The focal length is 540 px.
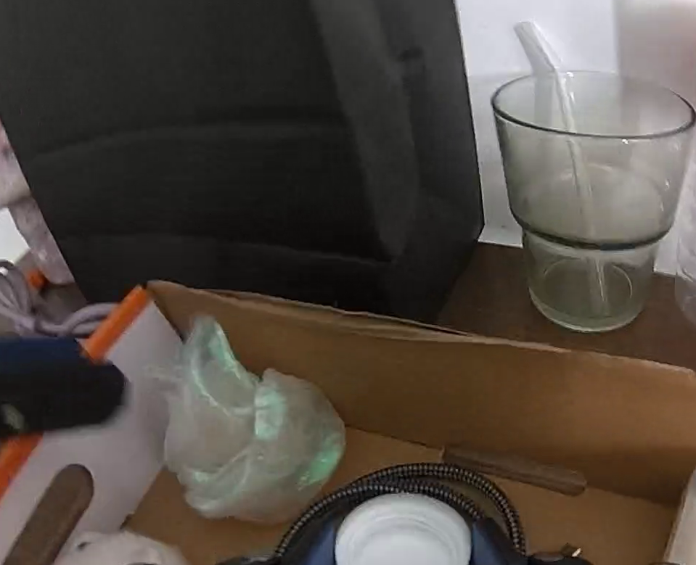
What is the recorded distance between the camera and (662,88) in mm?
200

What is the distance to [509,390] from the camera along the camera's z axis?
15.7cm

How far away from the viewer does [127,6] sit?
185 millimetres

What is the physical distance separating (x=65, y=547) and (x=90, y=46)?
0.707 feet

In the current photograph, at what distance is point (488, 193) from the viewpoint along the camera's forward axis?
0.284 metres

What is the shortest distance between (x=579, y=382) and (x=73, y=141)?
0.870ft

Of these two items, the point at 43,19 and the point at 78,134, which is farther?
the point at 78,134

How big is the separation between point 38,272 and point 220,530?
1.142 ft

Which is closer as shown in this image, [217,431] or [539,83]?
[217,431]

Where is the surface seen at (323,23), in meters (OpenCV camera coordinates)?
(-0.009, -0.080, 0.151)

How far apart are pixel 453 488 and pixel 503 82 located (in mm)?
191

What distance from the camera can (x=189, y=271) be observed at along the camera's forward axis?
27.7 cm

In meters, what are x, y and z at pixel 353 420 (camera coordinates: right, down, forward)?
(0.002, 0.053, 0.206)

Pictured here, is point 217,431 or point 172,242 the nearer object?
point 217,431

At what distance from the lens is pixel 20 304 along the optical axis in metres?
0.383

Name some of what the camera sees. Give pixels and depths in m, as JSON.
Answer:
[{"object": "white bottle cap", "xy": [401, 562], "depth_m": 0.113}, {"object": "straw", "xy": [564, 100], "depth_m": 0.223}, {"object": "cardboard box", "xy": [620, 405], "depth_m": 0.139}, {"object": "black paper bag", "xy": [228, 86], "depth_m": 0.187}]

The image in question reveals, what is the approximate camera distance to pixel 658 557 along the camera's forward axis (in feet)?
0.473

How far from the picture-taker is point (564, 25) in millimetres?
218
